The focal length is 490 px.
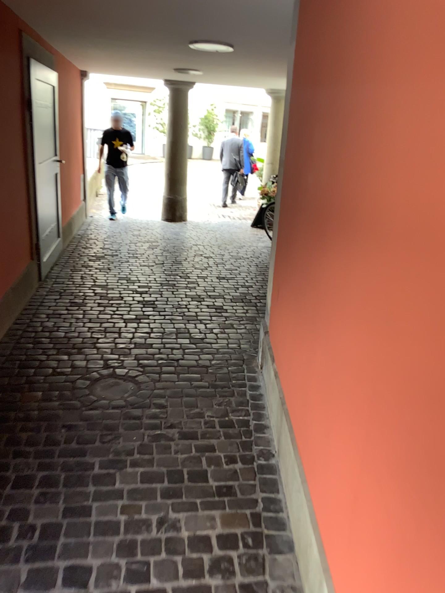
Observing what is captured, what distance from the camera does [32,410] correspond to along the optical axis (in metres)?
2.42

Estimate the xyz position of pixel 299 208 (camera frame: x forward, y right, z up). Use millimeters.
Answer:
(2051, 323, 340)

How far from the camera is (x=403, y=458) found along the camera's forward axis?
875 millimetres

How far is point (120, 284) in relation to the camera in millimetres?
4559

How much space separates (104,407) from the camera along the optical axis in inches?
98.2

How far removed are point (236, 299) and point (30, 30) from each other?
2.71m

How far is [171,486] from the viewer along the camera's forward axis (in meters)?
1.98

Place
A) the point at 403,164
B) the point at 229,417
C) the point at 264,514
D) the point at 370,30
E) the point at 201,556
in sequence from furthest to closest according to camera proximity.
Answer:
the point at 229,417
the point at 264,514
the point at 201,556
the point at 370,30
the point at 403,164

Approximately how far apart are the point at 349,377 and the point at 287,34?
9.91 ft

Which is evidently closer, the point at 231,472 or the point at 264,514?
the point at 264,514

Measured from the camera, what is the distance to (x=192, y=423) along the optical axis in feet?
7.95

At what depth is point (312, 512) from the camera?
154 cm

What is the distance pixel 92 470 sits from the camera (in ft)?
6.65

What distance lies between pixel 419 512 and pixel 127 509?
52.3 inches

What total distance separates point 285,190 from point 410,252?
134 cm

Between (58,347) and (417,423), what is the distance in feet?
8.85

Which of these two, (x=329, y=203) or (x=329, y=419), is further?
(x=329, y=203)

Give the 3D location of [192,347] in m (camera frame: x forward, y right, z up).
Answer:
(3.30, -0.20, -0.39)

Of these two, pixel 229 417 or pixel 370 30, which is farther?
pixel 229 417

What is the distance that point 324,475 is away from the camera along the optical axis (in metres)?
1.43

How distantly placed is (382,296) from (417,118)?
358 mm

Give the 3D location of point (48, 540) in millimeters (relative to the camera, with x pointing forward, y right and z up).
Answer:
(1670, -588, -849)

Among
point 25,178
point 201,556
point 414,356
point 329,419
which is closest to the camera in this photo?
point 414,356
